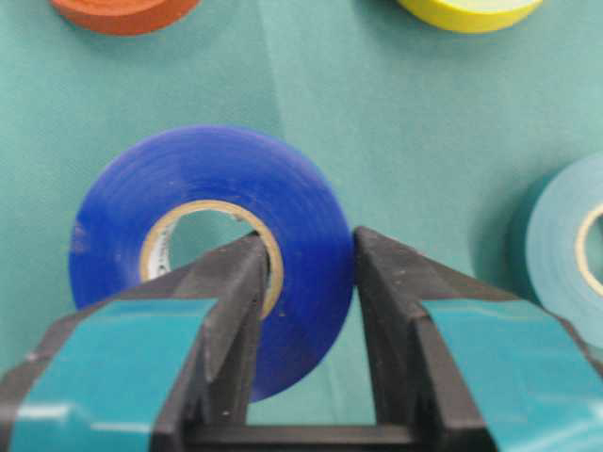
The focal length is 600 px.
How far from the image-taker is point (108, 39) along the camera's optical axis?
0.735 ft

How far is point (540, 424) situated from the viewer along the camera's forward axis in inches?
2.40

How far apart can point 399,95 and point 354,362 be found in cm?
10.1

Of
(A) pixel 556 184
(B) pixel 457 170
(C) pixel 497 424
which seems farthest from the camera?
(B) pixel 457 170

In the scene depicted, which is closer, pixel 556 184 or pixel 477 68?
pixel 556 184

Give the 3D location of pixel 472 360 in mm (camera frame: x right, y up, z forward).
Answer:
(22, -17, 73)

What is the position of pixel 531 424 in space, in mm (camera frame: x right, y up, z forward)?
(25, -21, 61)

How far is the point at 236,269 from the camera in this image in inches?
4.44

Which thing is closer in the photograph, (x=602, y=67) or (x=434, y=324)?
(x=434, y=324)

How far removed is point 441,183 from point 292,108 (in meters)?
0.062

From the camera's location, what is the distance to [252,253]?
12.6cm

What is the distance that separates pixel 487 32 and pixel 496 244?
81mm

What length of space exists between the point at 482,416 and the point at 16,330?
0.634 feet

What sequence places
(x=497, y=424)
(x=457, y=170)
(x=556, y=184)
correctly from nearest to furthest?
(x=497, y=424)
(x=556, y=184)
(x=457, y=170)

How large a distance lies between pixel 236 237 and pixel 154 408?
0.507 feet

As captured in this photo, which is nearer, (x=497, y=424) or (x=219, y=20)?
(x=497, y=424)

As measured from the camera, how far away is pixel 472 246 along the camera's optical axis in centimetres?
22.3

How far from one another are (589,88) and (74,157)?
196 millimetres

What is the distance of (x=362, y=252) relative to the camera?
5.22 inches

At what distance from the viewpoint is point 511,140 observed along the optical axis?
22.7 cm

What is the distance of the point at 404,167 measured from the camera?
22.5 centimetres

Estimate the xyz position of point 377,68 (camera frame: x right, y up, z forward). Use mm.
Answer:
(33, 59, 227)

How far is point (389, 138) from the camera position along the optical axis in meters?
0.226
